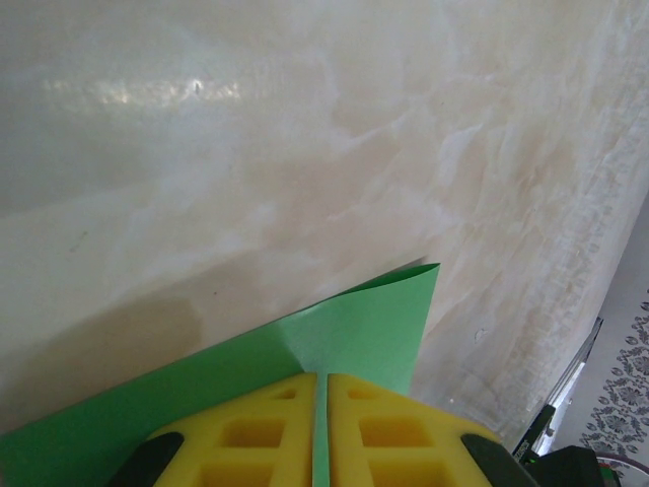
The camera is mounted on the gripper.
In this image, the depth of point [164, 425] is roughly 6.6 cm.
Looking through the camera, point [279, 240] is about 7.1 cm away.
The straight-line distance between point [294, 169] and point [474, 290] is 10.9 cm.
